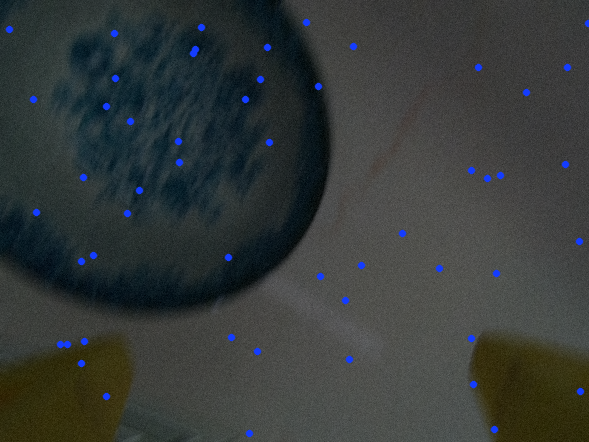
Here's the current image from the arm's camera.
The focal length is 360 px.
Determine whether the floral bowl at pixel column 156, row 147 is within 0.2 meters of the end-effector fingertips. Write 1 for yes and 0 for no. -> 1
